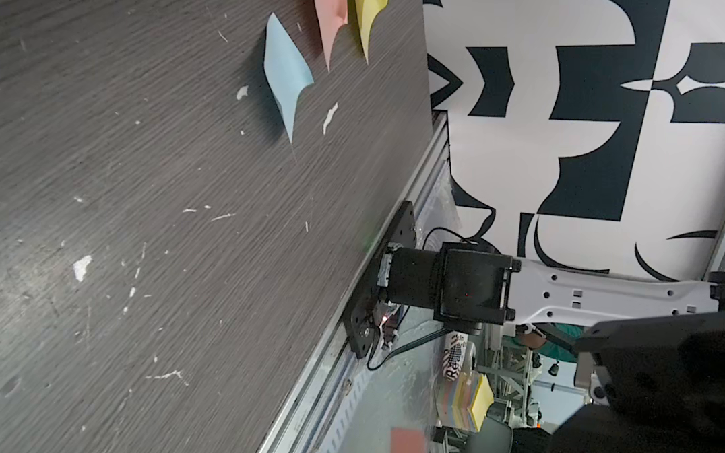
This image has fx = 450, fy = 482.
extra camera distance the surface at [145, 42] compared to the surface at [671, 324] (cm): 10.6
depth reading for the surface at [513, 165] (cm): 74.6
the surface at [184, 108] vs the surface at [591, 100] closest: surface at [184, 108]
depth to the surface at [275, 165] (cm): 32.9
